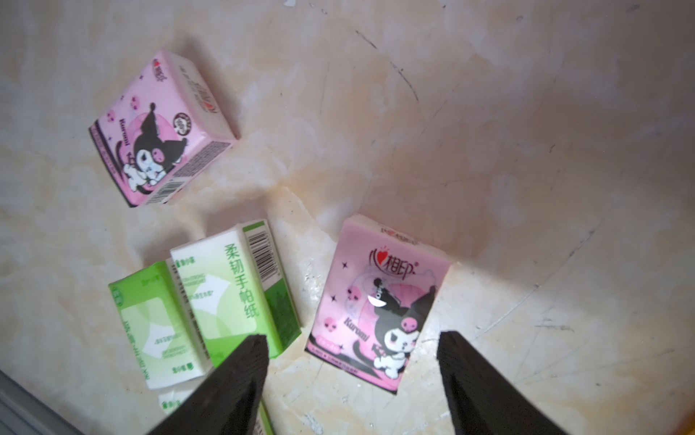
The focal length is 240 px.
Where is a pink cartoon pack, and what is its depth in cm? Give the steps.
Location: (163, 132)
Opposite edges: (109, 172), (208, 87)
Size in the image = sqrt((208 - 109)^2 + (172 - 87)^2) = 130 px
Real size: about 7.8 cm
Distance = focal length * real size / size in the image = 240 * 7.8 / 130 = 14.4 cm
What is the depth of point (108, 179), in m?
0.186
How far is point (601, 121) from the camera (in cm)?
11.1
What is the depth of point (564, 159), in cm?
11.6
